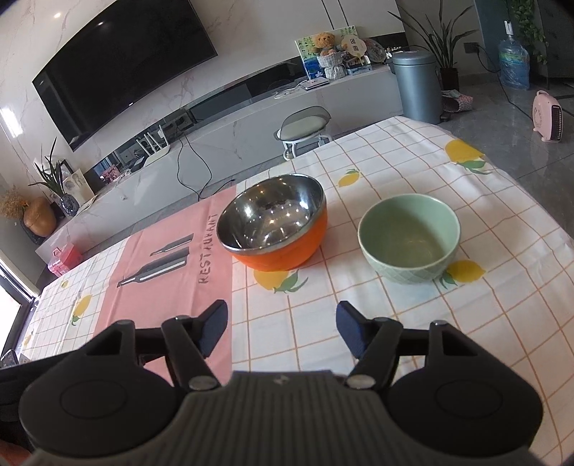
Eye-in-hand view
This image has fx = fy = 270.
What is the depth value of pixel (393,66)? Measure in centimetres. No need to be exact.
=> 105
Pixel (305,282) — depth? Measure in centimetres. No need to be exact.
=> 28
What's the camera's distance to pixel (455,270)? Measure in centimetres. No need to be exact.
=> 22
